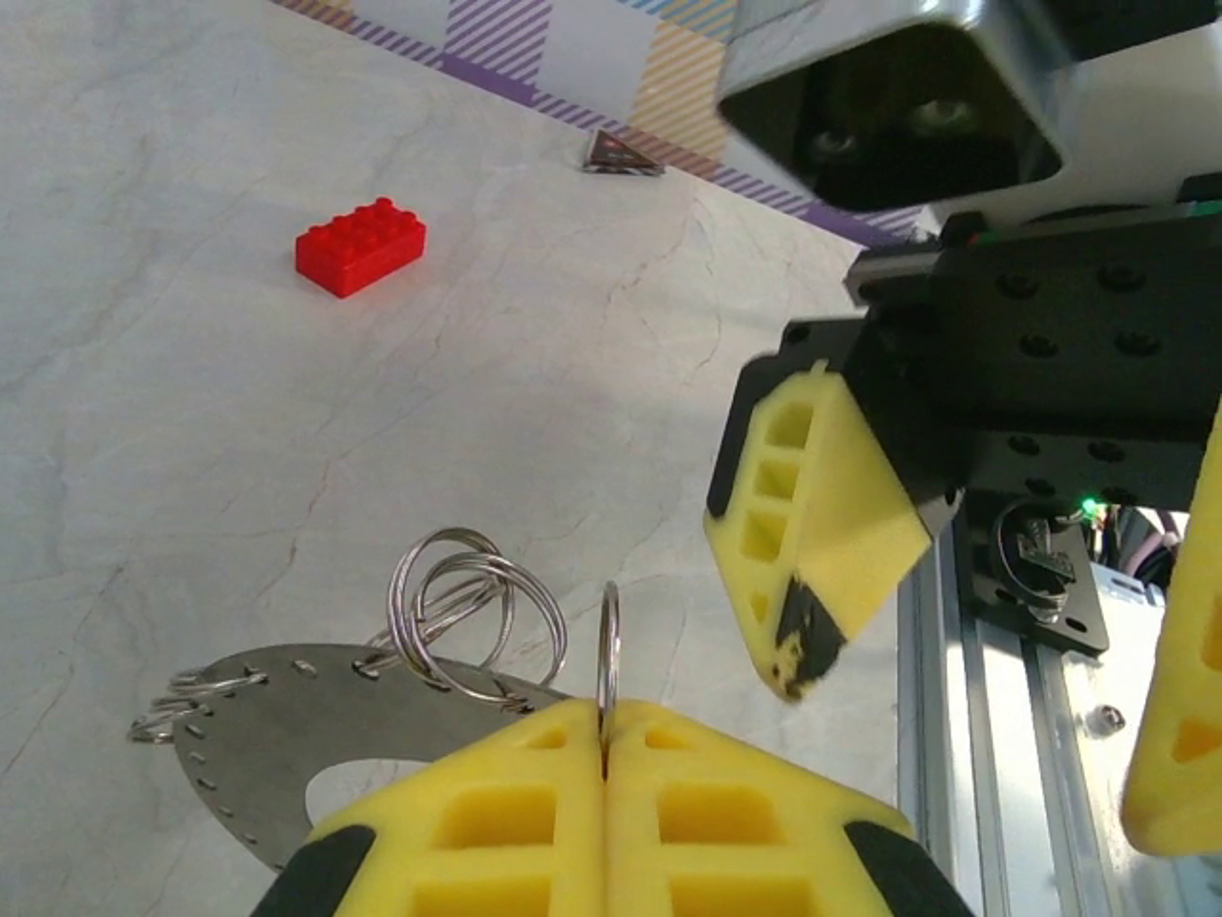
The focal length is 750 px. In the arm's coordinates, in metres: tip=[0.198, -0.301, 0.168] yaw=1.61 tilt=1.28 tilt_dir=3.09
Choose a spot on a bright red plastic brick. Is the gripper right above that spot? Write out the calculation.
Bright red plastic brick: pixel (367, 243)
Spot straight below the gripper: below the picture
Gap right in the picture ≈ -0.087 m
Gap up in the picture ≈ 0.303 m
Picture right, in the arm's axes = (cos(yaw), sin(yaw)) = (cos(1.61), sin(1.61)) = (-0.039, 0.999)
Picture up, in the arm's axes = (-sin(yaw), cos(yaw)) = (-0.999, -0.039)
Move = gap right × picture right + gap up × picture up = -0.087 × (-0.039, 0.999) + 0.303 × (-0.999, -0.039) = (-0.299, -0.099) m
Goal = tip + move = (0.198, -0.301) + (-0.299, -0.099) = (-0.101, -0.400) m
Distance to move = √((-0.299)² + (-0.099)²) = 0.315 m
Lined up (within 0.02 m)? 0.315 ≥ 0.02, so no
